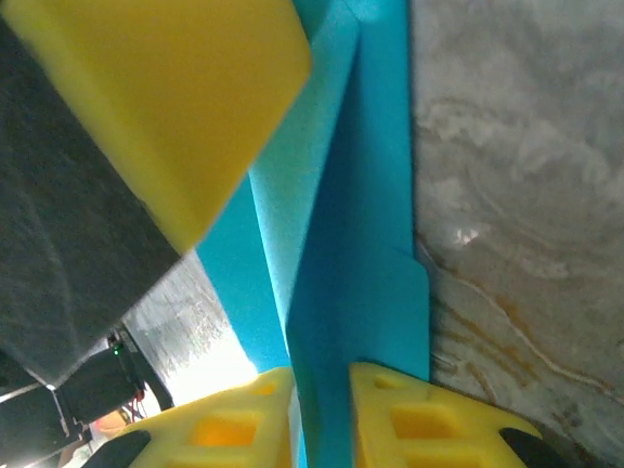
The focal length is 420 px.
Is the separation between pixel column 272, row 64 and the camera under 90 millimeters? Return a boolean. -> True
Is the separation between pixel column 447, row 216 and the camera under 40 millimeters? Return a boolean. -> False
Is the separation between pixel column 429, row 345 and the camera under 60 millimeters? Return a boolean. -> False
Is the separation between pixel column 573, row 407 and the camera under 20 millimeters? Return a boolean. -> False
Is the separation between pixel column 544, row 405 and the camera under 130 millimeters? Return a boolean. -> True
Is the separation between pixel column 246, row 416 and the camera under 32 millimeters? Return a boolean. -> False
